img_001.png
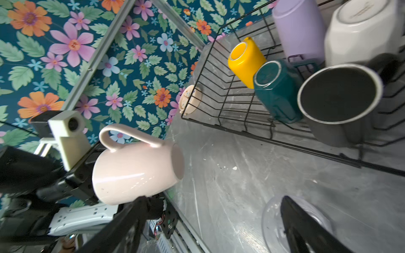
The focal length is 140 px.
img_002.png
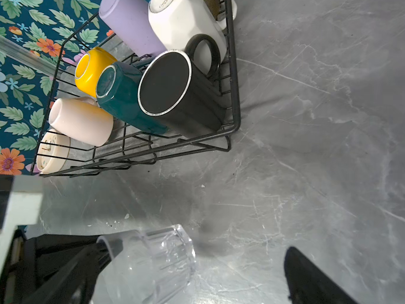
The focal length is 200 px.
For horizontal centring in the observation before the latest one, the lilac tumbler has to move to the left.
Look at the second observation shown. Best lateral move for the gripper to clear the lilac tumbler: right.
